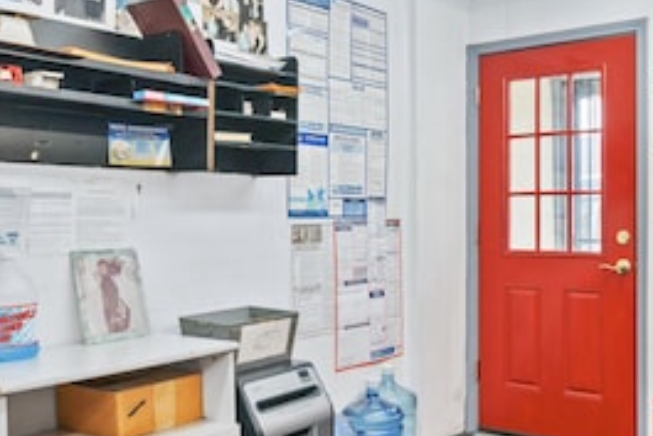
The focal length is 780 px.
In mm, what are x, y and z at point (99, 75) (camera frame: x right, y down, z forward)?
(-758, -501, 2908)

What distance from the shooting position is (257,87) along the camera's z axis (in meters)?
3.30

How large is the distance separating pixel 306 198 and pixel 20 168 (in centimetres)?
130

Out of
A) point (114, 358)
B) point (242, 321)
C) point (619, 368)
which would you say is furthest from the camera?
point (619, 368)

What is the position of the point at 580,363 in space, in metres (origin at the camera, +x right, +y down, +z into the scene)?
(1.37, 0.79, 4.05)

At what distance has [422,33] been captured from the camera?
4262mm

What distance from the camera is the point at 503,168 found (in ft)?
14.3

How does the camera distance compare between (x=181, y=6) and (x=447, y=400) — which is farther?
(x=447, y=400)

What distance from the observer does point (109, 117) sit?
2.98 metres

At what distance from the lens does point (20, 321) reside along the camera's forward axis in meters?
2.69

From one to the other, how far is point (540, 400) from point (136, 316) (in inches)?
90.1

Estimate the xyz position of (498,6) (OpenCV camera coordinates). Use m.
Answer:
(1.01, -1.24, 4.39)

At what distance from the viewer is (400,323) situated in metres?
4.24

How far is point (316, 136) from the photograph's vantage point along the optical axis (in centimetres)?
381

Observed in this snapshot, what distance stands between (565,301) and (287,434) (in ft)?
6.04

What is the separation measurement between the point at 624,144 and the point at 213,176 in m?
2.09

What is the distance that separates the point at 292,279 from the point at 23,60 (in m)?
1.52

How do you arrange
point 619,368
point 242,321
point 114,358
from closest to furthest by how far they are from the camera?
point 114,358 < point 242,321 < point 619,368

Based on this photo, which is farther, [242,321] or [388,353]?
[388,353]

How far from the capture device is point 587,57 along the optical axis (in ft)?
13.2

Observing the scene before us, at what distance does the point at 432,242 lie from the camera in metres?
4.33

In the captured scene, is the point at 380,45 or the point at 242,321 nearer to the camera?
the point at 242,321

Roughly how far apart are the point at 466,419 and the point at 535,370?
554mm
